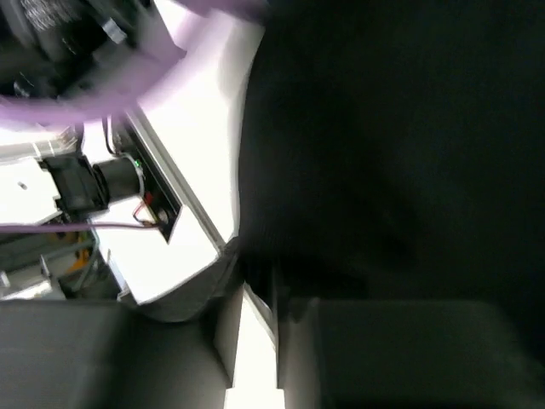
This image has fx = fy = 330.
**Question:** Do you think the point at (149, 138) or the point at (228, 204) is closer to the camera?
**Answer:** point at (228, 204)

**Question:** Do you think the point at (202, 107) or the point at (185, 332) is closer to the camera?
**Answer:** point at (185, 332)

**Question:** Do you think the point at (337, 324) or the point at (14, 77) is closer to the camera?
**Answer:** point at (337, 324)

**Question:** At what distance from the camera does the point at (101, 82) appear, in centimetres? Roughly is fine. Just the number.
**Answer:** 16

